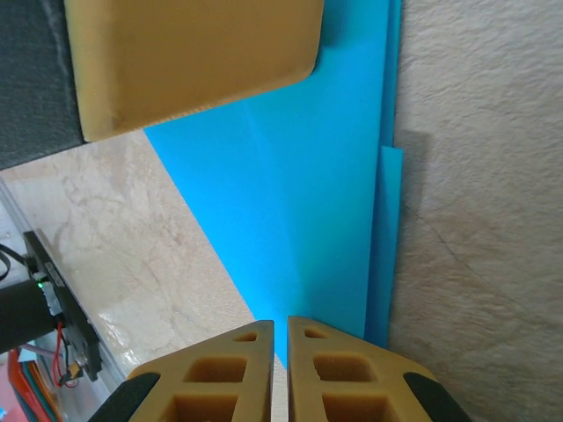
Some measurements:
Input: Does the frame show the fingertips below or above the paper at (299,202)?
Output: below
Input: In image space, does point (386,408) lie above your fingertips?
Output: no
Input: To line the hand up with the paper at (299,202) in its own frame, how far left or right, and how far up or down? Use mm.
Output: 4 millimetres to the right, then 35 millimetres up
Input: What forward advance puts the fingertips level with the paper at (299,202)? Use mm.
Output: 8 millimetres
